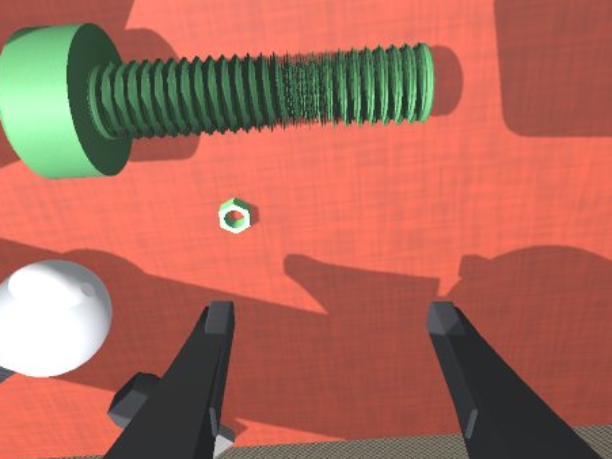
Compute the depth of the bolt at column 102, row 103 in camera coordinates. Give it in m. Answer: 0.107 metres
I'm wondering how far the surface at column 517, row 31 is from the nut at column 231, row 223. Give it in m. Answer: 0.101 metres
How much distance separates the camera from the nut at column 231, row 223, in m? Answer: 0.154 metres
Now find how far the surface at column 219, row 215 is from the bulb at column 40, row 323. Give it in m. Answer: 0.062 metres
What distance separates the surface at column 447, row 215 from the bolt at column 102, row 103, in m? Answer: 0.110 metres
